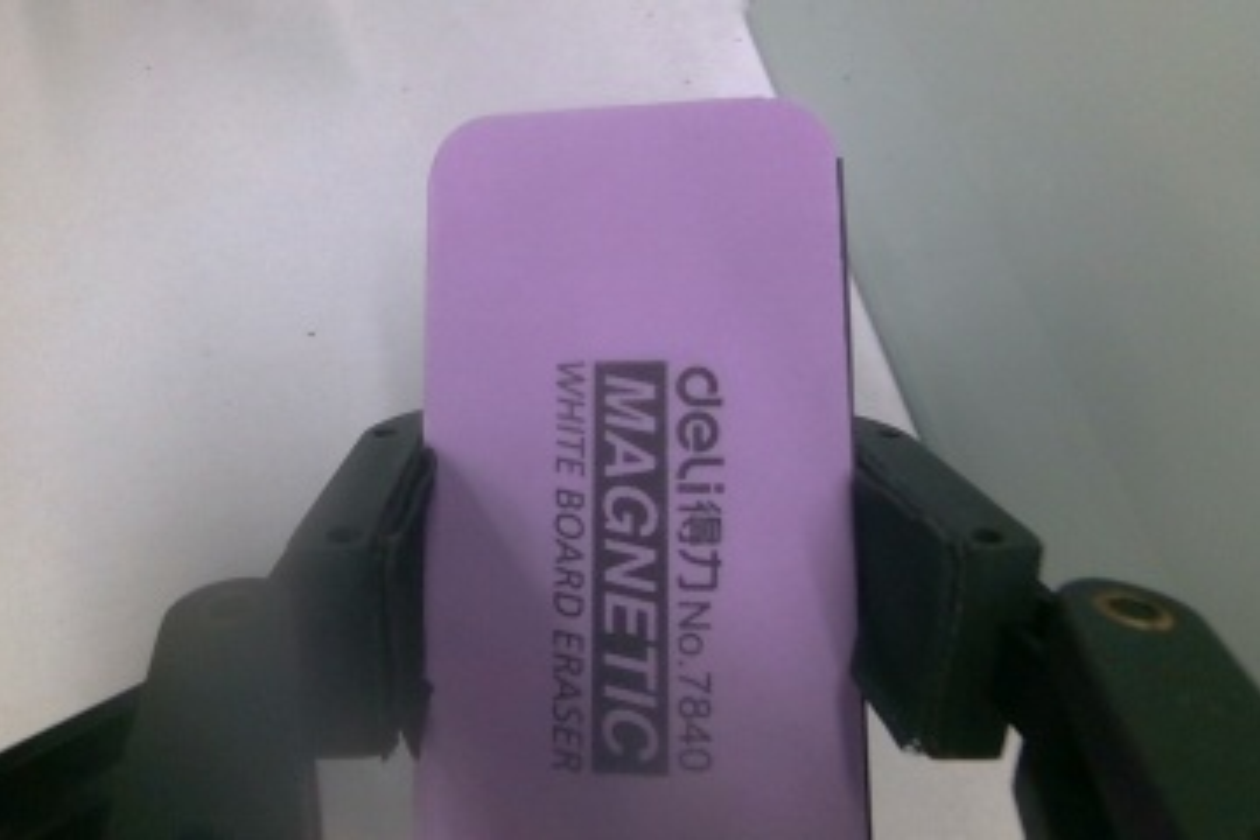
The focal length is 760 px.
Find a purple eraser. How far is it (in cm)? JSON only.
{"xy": [649, 712], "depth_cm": 7.2}
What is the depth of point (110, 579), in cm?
14.7
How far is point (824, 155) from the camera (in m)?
0.08
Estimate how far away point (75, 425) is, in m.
0.16
